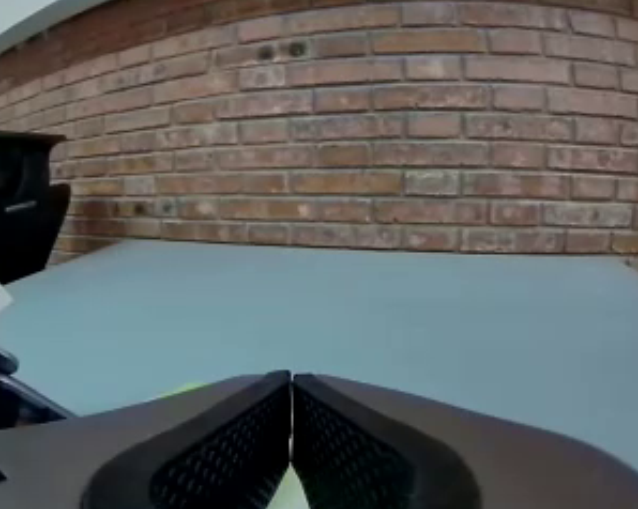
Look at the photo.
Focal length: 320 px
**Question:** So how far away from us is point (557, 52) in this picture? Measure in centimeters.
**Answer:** approx. 48.5 centimeters

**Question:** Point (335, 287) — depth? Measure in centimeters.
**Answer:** approx. 51.0 centimeters

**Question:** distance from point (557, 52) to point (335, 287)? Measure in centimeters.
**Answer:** approx. 63.0 centimeters

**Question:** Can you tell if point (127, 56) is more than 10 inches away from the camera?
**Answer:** yep

